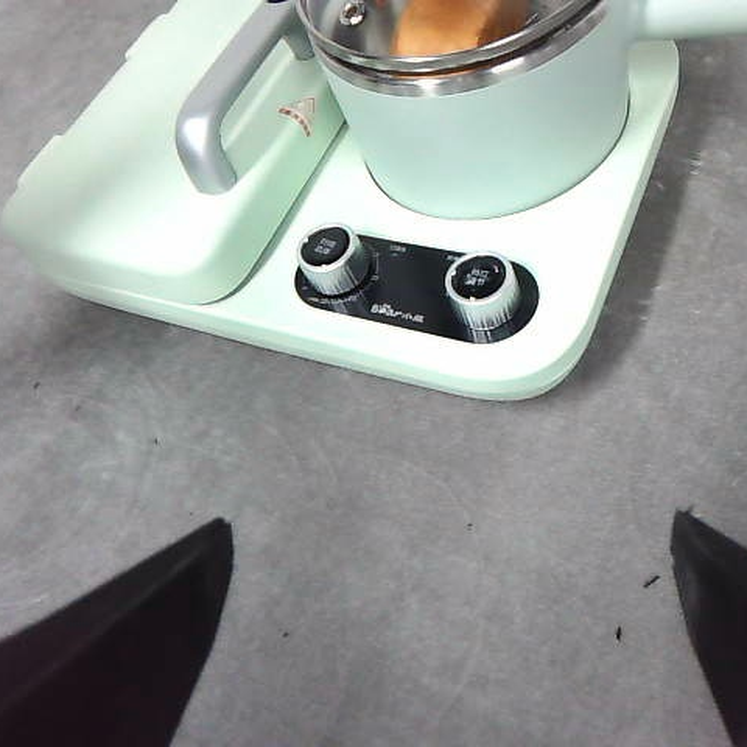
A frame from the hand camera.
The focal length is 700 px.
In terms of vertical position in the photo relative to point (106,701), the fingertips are further up.
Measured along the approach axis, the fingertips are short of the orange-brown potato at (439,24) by 25.9 centimetres.
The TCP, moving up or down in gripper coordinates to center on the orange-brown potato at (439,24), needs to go 10.4 centimetres up.
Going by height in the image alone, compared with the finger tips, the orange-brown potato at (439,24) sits higher.
